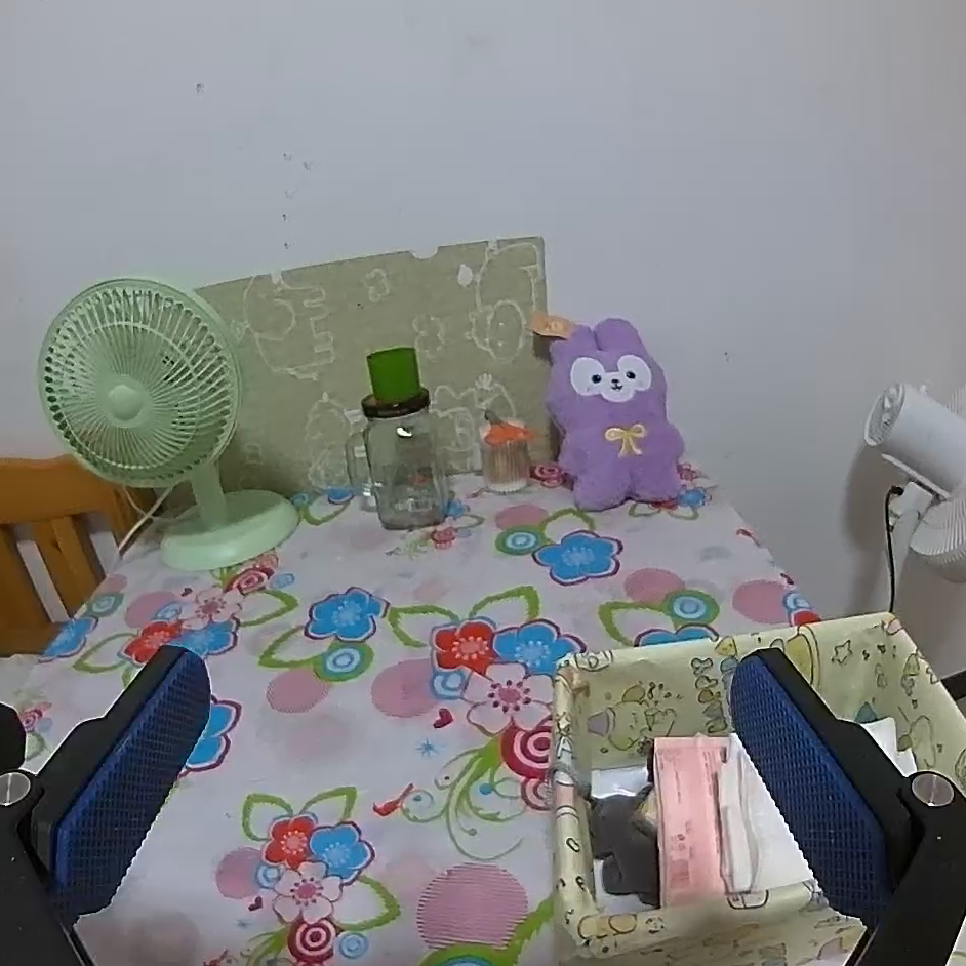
[request] The purple plush bunny @ [607, 388]: how wide? Tell me briefly.
[reply] That'd be about 11.8 cm.
[request] What is the depth value of the fabric basket @ [613, 698]? Tell me briefly.
[reply] Roughly 30.5 cm from the viewpoint.
